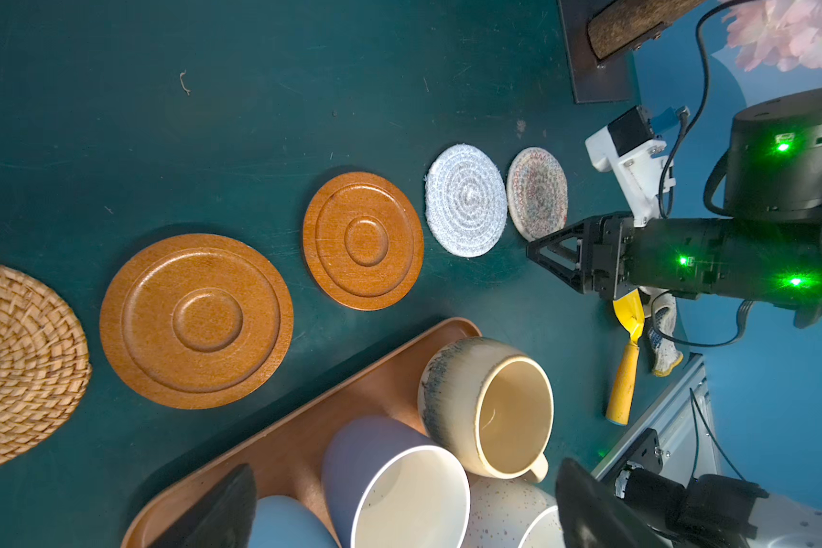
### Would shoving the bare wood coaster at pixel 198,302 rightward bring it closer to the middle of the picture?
Yes

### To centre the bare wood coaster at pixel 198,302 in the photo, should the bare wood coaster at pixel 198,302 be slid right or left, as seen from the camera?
Right

